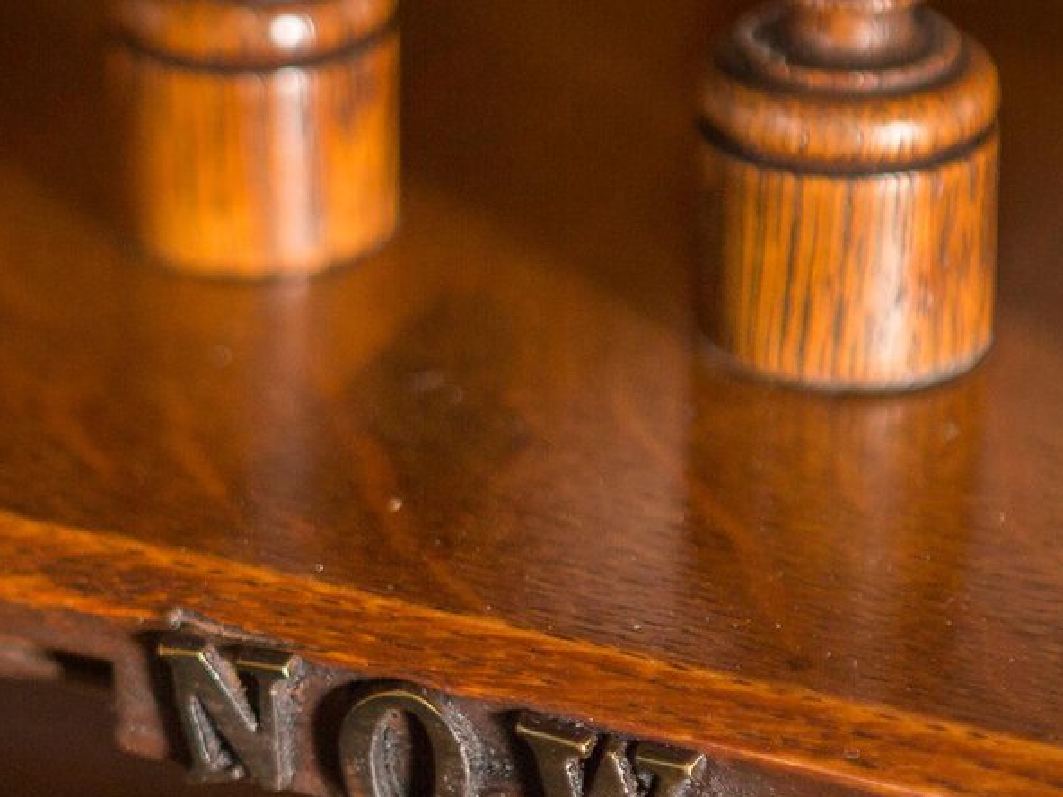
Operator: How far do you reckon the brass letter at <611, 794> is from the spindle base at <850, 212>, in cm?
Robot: Roughly 5.5 centimetres.
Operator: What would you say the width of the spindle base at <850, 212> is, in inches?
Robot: Roughly 1.0 inches.
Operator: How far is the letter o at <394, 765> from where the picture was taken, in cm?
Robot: Roughly 36.7 centimetres.
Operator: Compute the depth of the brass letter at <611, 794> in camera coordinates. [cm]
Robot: Roughly 35.5 centimetres.
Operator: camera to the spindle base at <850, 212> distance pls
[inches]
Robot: Roughly 14.7 inches.
